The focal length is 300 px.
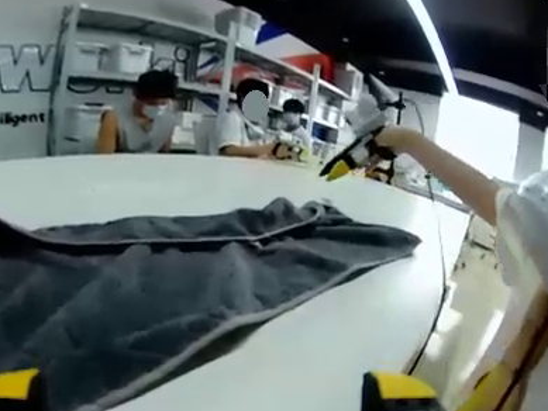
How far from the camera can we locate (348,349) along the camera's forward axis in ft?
0.740

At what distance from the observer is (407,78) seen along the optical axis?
566.2cm

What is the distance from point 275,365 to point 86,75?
258.0 cm

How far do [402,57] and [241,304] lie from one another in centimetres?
642.3

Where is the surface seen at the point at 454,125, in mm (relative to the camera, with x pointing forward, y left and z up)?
(5164, -3784, 1710)

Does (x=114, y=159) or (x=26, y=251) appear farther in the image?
(x=114, y=159)

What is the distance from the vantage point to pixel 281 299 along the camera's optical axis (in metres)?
0.274

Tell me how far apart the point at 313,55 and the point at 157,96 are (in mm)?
4537

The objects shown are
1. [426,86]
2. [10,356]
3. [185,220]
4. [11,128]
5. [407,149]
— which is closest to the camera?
[10,356]

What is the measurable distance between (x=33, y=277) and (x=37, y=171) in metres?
0.636

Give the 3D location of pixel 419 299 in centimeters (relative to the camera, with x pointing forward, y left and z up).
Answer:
(34.7, -19.8, -11.4)

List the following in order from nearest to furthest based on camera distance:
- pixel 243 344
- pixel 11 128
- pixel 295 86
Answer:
1. pixel 243 344
2. pixel 11 128
3. pixel 295 86

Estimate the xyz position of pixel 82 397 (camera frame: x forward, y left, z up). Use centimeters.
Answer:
(11.5, 10.4, -10.8)

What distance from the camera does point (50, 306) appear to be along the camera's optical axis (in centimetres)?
17.5

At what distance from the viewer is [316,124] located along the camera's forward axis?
507.7cm

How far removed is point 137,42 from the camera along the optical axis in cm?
275.2

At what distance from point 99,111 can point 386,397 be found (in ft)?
7.905

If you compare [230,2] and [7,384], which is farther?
[230,2]

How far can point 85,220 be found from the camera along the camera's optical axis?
1.205 ft

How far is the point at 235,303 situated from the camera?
24.9cm

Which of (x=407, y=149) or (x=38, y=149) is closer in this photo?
(x=407, y=149)

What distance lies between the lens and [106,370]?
140 mm

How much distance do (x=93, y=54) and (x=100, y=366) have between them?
269.8 cm
